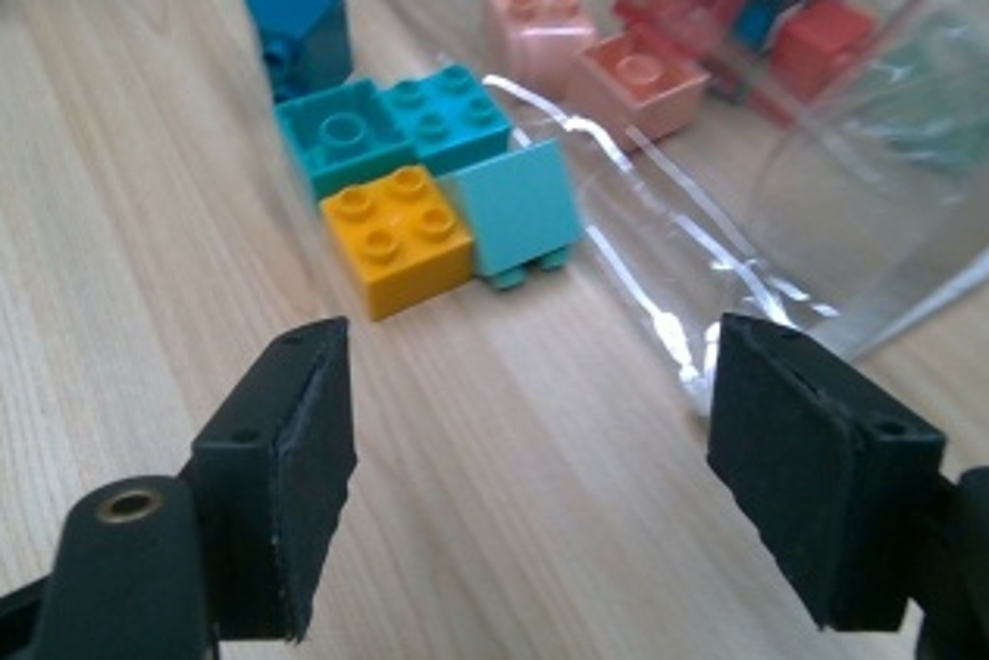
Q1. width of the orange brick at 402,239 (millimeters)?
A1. 31 mm

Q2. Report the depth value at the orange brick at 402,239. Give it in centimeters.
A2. 18.0 cm

